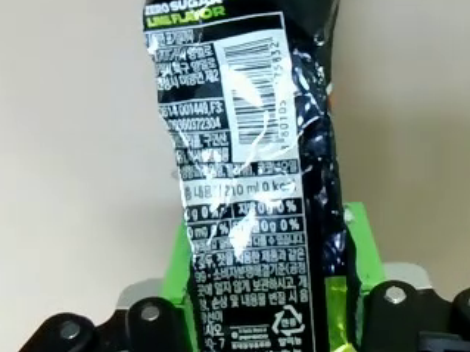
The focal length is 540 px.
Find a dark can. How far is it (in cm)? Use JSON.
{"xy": [237, 30], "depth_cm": 11.8}
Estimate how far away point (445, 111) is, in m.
0.16
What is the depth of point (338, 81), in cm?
16.2
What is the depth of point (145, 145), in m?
0.18
